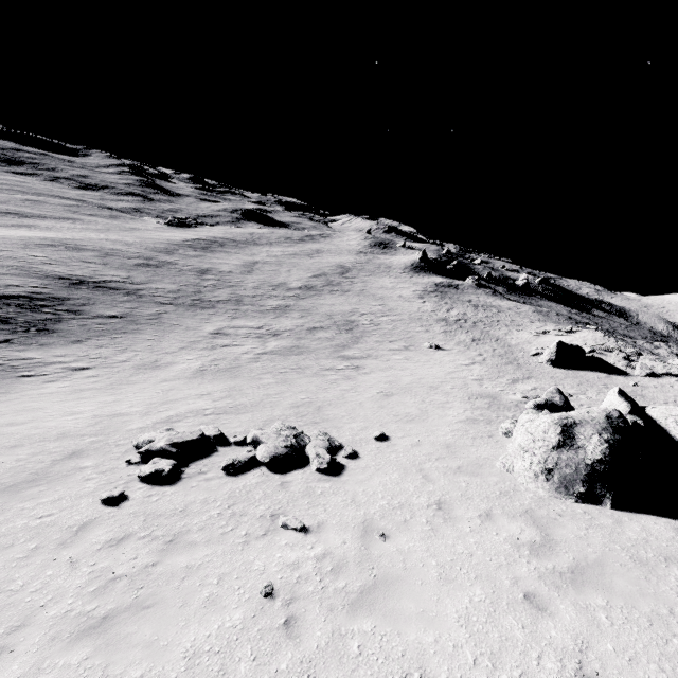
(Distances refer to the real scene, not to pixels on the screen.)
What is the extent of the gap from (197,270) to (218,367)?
34.8m

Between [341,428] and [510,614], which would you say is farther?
[341,428]

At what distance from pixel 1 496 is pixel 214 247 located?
2954 inches

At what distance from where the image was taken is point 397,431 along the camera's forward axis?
1368 centimetres

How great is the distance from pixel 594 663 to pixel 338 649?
3.70 meters

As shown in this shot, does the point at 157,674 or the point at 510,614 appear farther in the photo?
the point at 510,614

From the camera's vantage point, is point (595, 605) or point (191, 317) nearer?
point (595, 605)

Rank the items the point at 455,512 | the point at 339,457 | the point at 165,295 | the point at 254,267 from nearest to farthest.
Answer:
the point at 455,512 < the point at 339,457 < the point at 165,295 < the point at 254,267

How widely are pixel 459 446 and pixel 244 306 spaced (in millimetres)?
32014

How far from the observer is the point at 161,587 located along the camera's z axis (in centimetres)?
603

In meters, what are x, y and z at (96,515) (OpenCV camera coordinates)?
(-5.69, 4.14, 7.96)

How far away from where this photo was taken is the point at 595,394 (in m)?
21.9

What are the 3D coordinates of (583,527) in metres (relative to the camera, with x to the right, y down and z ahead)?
(5.79, 4.45, 8.03)

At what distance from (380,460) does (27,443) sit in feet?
38.8

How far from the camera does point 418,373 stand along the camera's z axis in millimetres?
24328

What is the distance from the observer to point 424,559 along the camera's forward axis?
6.84 m

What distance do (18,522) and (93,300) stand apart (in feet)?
91.2

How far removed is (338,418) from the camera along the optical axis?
48.4 feet

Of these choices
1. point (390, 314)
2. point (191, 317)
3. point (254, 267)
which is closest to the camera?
point (191, 317)

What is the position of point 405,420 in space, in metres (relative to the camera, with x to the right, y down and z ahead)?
(2.93, 3.59, 15.01)

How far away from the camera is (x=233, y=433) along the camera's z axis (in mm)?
12672

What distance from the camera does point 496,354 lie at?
106 feet

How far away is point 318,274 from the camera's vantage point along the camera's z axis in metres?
63.6
